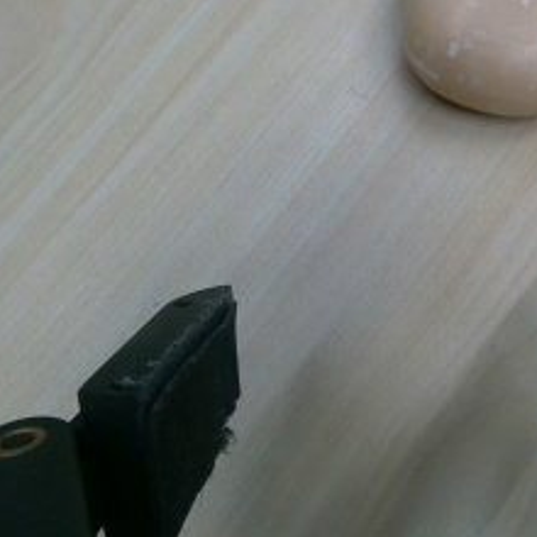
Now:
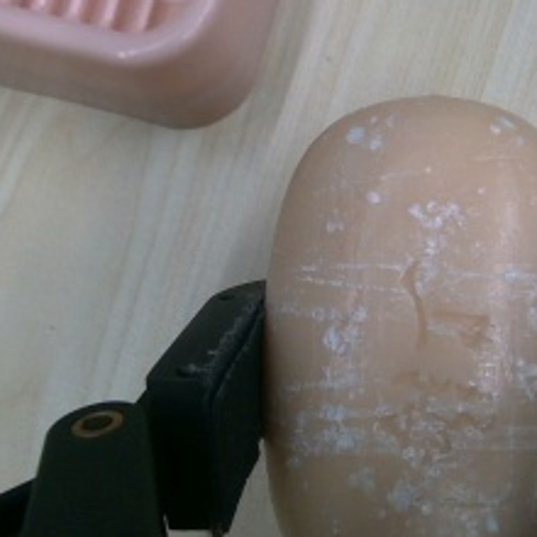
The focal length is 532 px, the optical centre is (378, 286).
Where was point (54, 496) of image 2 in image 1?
on the gripper
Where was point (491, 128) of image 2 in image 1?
out of view
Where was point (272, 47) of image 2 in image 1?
out of view
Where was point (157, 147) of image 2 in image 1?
out of view
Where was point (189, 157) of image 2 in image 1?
out of view
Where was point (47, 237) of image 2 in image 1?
out of view
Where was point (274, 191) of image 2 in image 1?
out of view
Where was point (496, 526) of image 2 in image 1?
out of view
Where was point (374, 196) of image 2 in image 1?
out of view
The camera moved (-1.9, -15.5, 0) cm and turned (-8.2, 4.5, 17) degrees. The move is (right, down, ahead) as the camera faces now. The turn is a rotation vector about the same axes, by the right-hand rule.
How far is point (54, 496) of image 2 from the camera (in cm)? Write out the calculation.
Match in image 1: it moves with the camera, so can't triangulate
Depth by eye ≈ 5.4 cm
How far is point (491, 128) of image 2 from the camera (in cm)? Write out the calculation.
Match in image 1: out of view, so can't triangulate
Depth by eye ≈ 8.2 cm
